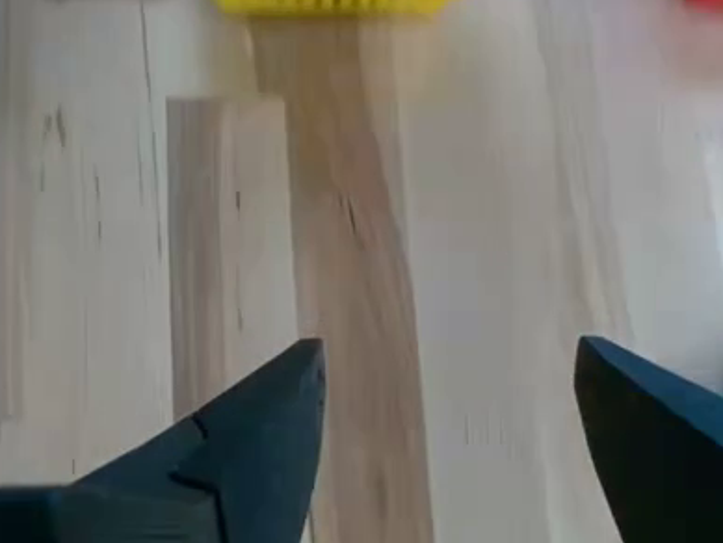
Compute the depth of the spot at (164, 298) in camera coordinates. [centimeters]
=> 22.1 centimeters.
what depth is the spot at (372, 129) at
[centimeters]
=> 23.9 centimeters.
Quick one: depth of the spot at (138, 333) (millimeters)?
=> 218 millimeters.
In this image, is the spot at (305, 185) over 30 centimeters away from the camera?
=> No.
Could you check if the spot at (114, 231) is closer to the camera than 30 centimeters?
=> Yes.
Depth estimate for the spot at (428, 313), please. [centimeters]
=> 23.0 centimeters.
